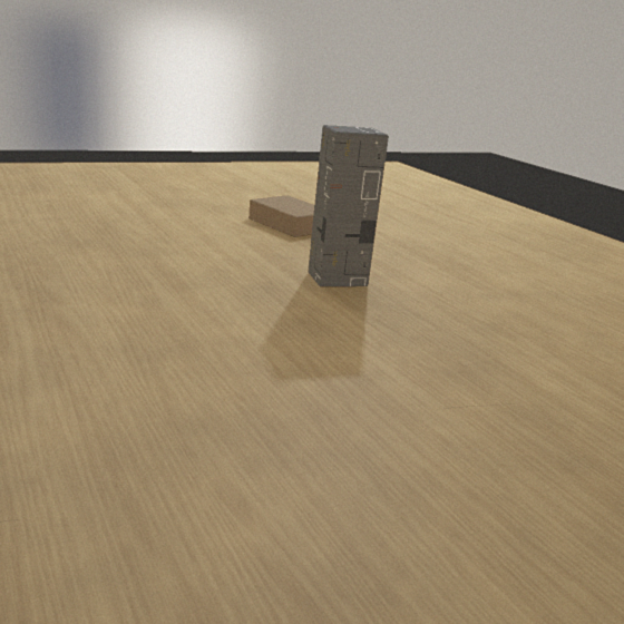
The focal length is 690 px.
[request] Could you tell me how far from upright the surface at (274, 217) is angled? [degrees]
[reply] 0
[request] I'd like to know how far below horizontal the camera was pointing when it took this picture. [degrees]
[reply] 22
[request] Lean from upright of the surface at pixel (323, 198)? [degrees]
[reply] 1
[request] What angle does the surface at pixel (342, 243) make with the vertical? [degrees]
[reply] 0
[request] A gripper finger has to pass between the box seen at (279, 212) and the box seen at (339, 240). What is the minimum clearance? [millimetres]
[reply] 89
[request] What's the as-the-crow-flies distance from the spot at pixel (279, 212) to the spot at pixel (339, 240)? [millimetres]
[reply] 141
